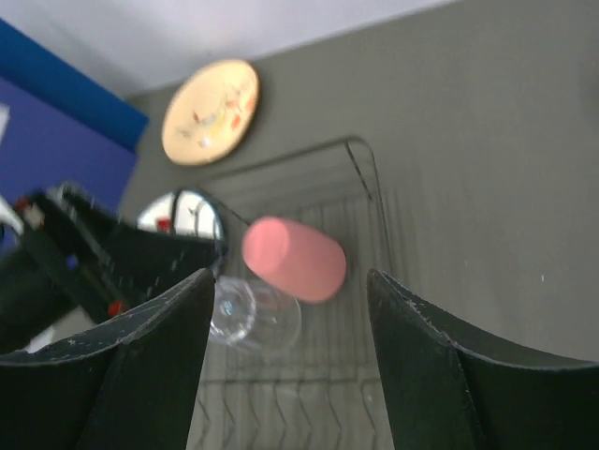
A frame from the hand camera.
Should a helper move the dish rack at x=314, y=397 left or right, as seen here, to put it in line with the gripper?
Left.
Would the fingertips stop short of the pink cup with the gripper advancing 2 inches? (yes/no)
Yes.
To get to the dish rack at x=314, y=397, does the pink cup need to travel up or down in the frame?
Down.
